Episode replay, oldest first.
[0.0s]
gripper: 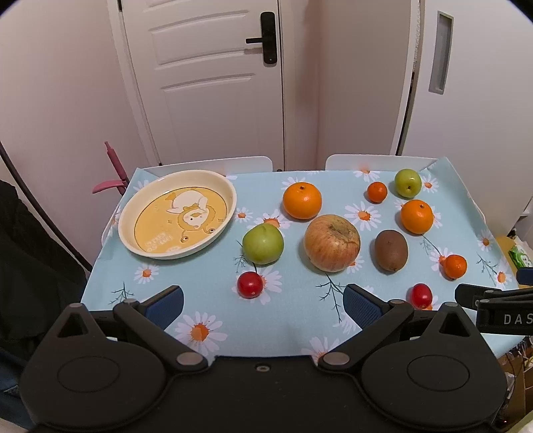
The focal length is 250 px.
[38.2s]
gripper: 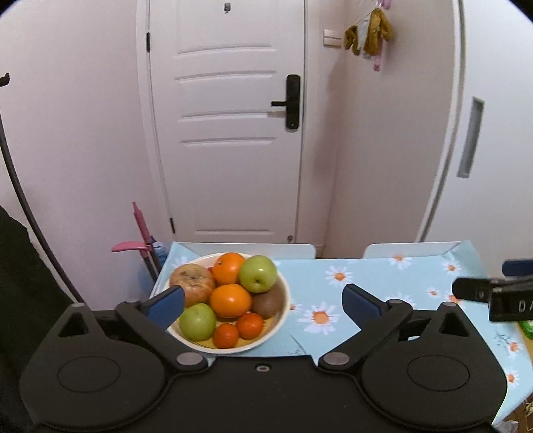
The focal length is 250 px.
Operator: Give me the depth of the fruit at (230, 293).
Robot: 339 millimetres
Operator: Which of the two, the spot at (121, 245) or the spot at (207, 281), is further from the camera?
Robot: The spot at (121, 245)
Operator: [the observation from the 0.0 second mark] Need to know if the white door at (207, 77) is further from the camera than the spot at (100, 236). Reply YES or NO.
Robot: YES
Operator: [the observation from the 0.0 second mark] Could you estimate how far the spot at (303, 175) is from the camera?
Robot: 465 millimetres
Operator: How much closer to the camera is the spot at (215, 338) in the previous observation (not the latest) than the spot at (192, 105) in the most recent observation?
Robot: 828 millimetres
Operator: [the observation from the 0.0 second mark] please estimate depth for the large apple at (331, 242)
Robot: 277 millimetres
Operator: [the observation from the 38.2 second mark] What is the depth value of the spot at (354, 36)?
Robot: 681 millimetres
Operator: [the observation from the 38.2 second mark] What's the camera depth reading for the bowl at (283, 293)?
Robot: 376 millimetres
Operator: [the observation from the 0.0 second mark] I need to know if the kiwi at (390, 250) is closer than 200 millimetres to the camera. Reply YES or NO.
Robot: NO
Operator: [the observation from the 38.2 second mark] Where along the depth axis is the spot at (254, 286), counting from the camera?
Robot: 342 millimetres
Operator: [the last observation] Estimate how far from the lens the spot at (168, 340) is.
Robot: 68 millimetres
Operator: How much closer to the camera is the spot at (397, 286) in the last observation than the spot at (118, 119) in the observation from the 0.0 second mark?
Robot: 604 millimetres
